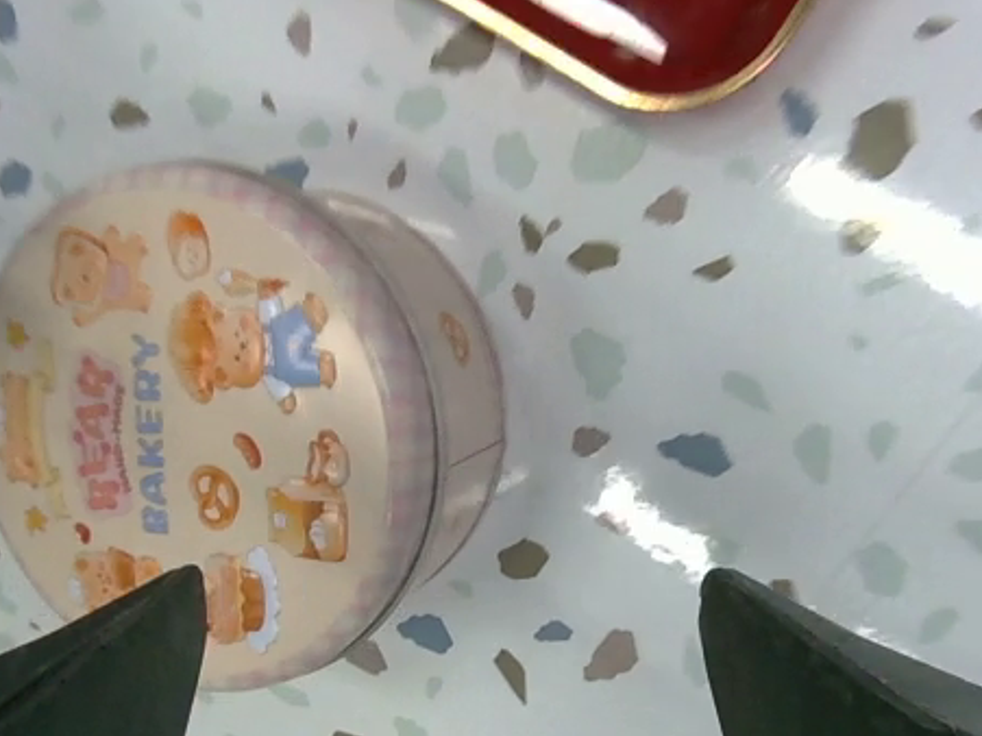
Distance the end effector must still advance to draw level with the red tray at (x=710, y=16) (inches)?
approximately 6 inches

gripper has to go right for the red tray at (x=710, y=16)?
yes

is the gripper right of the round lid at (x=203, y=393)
yes

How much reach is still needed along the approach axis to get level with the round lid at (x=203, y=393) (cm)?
approximately 7 centimeters

